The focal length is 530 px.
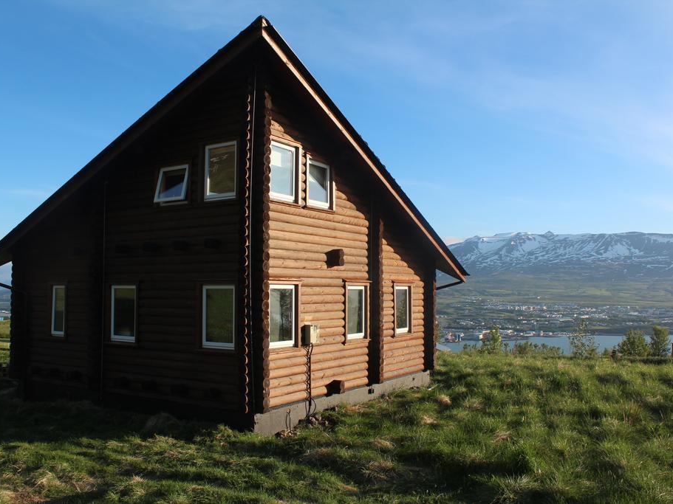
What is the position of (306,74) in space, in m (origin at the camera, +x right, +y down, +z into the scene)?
(-0.65, -3.91, 11.58)

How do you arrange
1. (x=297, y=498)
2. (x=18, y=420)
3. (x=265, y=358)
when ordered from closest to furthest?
(x=297, y=498) < (x=265, y=358) < (x=18, y=420)

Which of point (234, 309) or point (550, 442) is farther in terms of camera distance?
point (234, 309)

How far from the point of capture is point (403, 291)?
16902 millimetres

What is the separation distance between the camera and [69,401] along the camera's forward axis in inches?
566

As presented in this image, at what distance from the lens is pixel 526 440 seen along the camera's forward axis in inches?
379

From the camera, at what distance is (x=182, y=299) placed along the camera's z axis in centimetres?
1240

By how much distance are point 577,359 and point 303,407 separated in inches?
588

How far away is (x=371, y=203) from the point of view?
15.2 m

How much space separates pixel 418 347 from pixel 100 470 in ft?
35.1

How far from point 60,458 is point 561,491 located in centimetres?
840

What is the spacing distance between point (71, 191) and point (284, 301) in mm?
6265

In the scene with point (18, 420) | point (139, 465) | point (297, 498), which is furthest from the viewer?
point (18, 420)

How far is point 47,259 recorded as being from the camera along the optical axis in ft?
52.6

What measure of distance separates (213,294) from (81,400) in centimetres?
560

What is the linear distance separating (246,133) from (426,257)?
8.61m

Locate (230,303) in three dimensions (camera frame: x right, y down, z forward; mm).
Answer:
(-2324, 1139, 11652)

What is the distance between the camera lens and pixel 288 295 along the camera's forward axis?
12.2m

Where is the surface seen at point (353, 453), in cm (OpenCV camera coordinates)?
(30, 357, 932)

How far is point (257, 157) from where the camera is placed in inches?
444

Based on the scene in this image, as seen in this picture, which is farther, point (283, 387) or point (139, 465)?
point (283, 387)

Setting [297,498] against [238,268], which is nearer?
[297,498]

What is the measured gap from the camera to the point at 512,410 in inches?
485
